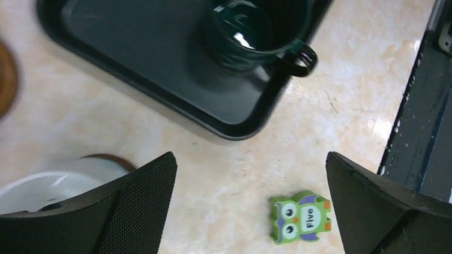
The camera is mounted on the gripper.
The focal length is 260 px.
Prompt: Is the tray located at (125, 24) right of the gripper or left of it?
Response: left

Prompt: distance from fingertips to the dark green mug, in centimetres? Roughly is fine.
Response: 21 centimeters

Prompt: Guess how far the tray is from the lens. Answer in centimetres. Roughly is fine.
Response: 26 centimeters

